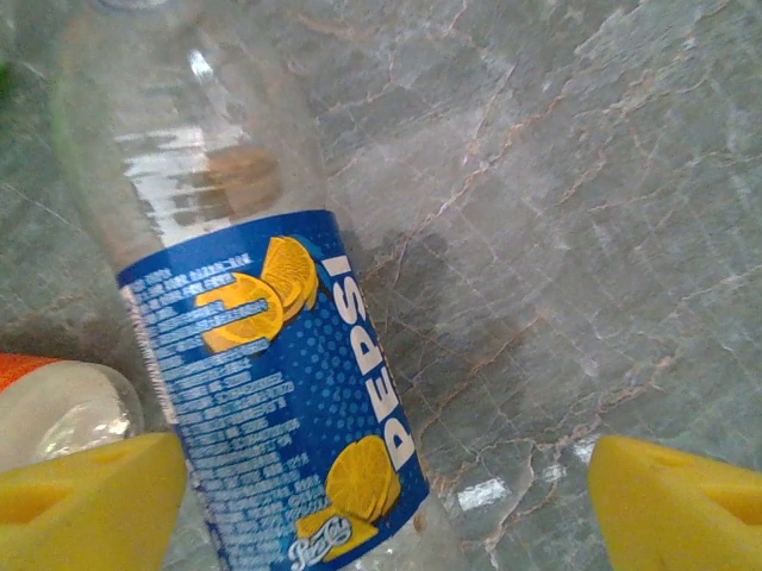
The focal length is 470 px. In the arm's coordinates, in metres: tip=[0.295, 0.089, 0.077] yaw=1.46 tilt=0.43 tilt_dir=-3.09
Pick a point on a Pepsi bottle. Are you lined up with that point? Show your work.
Pepsi bottle: at (280, 393)
Where the gripper would land: (400, 380)
Error right in the picture ≈ -0.022 m
Error up in the picture ≈ 0.013 m (measured in the arm's xy plane; from this camera angle, the point appears below the landing spot)
Picture right, in the arm's axes = (cos(yaw), sin(yaw)) = (cos(1.46), sin(1.46)) = (0.111, 0.994)
Picture up, in the arm's axes = (-sin(yaw), cos(yaw)) = (-0.994, 0.111)
Move = error right · picture right + error up · picture up = -0.022 · (0.111, 0.994) + 0.013 · (-0.994, 0.111) = (-0.015, -0.020) m
Goal = tip + move = (0.295, 0.089) + (-0.015, -0.020) = (0.280, 0.069) m
Distance to move = √((-0.015)² + (-0.020)²) = 0.025 m
Lined up (within 0.02 m)? 0.025 ≥ 0.02, so no
